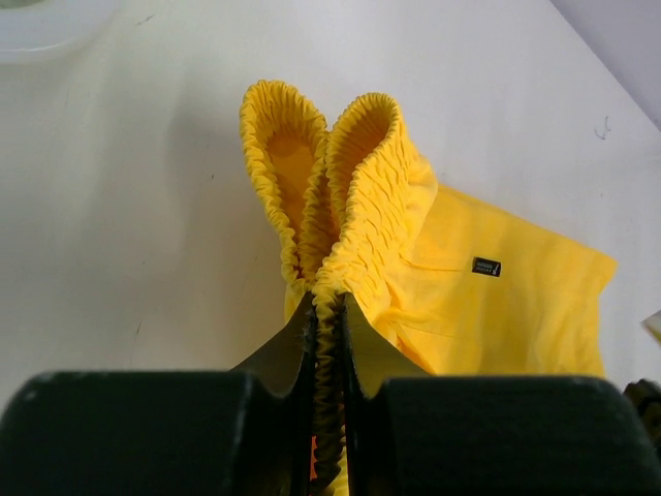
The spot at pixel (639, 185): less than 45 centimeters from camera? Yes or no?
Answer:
No
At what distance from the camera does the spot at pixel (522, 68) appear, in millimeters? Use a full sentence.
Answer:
The range from the camera to the spot at pixel (522, 68) is 478 millimeters.
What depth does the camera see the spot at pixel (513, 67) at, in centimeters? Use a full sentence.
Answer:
The estimated depth of the spot at pixel (513, 67) from the camera is 46.7 centimeters.
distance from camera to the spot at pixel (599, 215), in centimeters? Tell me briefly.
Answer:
The depth of the spot at pixel (599, 215) is 56.5 centimeters.
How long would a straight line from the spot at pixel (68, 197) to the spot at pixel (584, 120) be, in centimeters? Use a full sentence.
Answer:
Measured point to point, the spot at pixel (68, 197) and the spot at pixel (584, 120) are 62.8 centimeters apart.
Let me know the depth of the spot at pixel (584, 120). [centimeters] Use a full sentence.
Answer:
The spot at pixel (584, 120) is at a depth of 56.7 centimeters.
